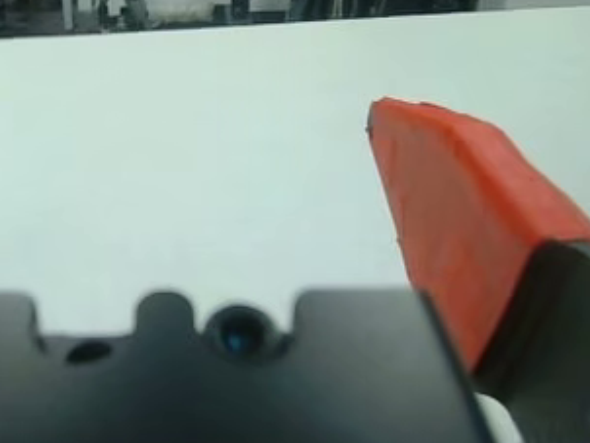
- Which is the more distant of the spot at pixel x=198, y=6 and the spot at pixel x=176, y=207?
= spot at pixel x=198, y=6
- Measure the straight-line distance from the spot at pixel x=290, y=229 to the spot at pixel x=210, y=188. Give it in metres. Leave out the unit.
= 0.059
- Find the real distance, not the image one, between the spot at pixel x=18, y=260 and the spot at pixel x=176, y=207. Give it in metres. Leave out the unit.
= 0.088
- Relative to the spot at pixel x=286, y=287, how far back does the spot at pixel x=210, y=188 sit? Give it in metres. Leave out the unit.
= 0.076
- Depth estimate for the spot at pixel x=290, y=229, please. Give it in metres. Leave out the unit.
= 0.302
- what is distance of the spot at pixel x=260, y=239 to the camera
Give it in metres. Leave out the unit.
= 0.291
